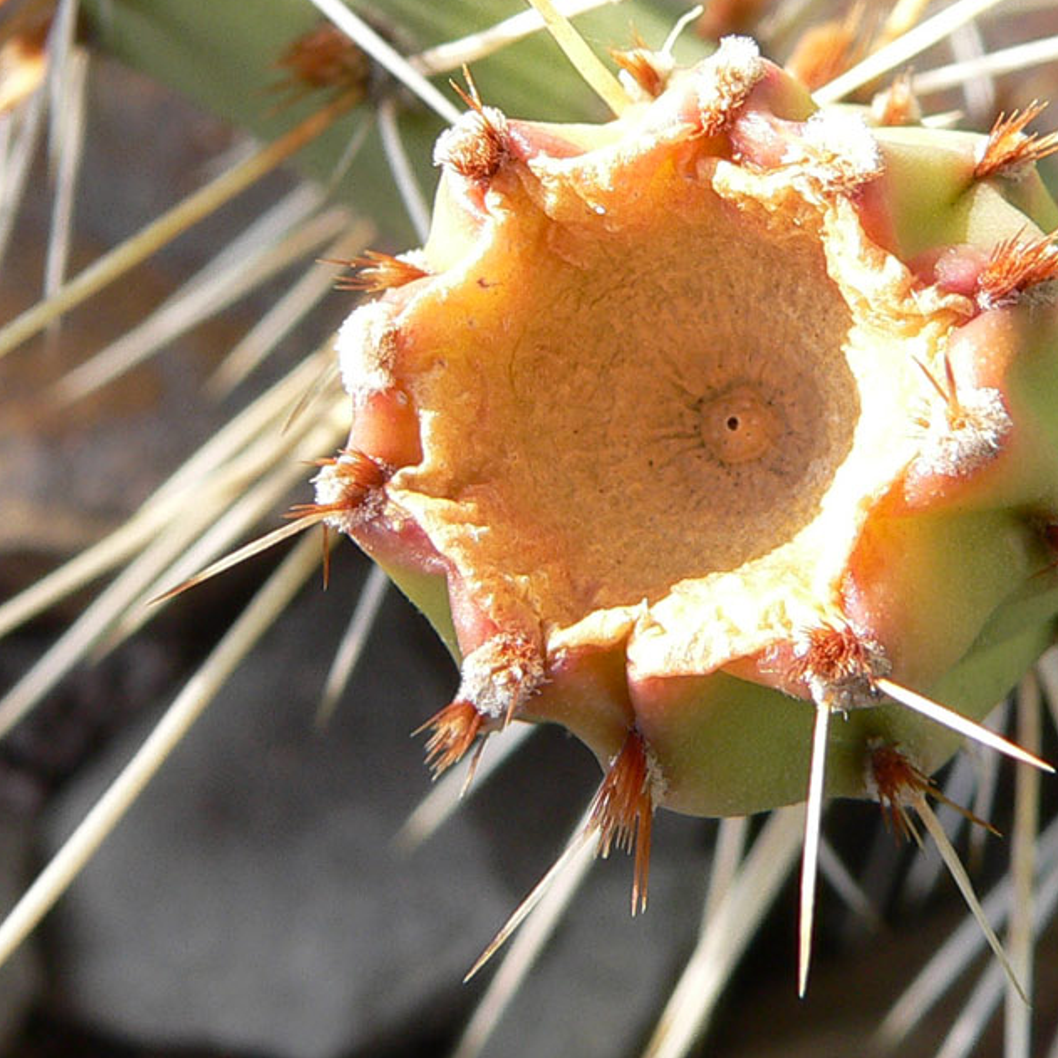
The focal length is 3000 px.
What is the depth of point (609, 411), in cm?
7.2
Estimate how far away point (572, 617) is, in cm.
6.9
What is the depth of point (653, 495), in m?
0.071
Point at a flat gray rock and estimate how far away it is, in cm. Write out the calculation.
Position in the image: (305, 859)
Edges: (64, 1003), (557, 735)
Span in the image = √((557 − 64)² + (1003 − 735)²) = 561 px
Physical span ≈ 2.6 cm
Depth = focal length × physical span ÷ span in the image = 3000 × 2.6 ÷ 561 = 13.9 cm
